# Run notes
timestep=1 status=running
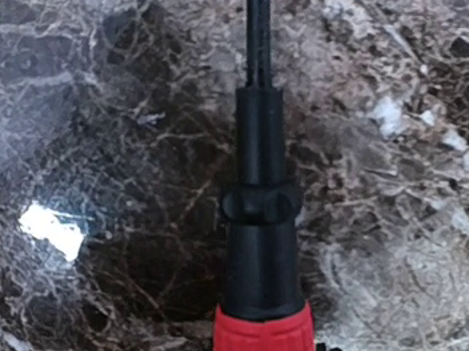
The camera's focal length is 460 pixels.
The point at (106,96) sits nine centimetres from the camera.
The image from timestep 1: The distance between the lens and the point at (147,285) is ten centimetres.
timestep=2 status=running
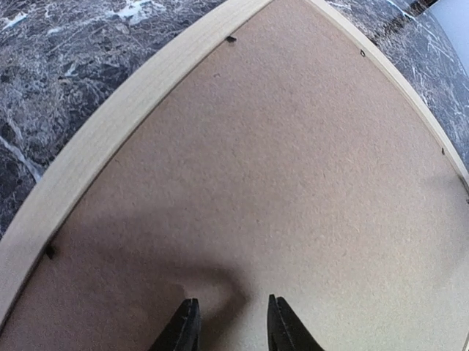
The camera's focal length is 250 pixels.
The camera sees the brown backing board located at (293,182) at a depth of twelve centimetres.
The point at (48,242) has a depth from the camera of eight centimetres.
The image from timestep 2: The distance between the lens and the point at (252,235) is eleven centimetres.
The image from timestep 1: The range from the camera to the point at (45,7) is nine centimetres.
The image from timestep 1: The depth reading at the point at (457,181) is ten centimetres.
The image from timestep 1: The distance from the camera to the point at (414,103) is ten centimetres.
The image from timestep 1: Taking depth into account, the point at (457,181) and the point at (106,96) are nine centimetres apart.
